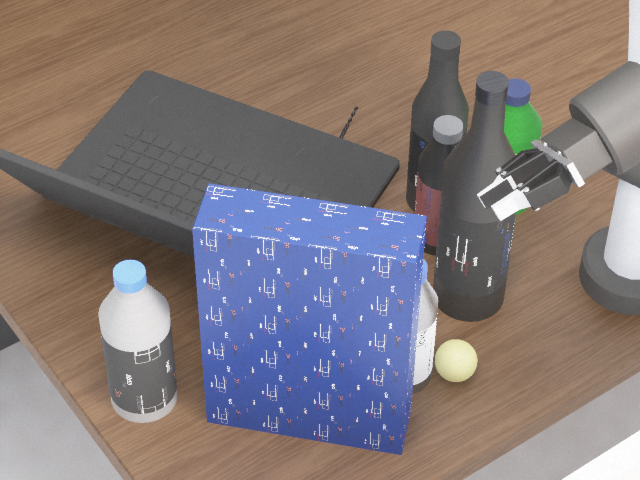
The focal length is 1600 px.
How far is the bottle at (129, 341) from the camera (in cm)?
150.6
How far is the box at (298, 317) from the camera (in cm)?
144.7
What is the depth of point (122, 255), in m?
1.734
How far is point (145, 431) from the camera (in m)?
1.576
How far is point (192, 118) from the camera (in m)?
1.864
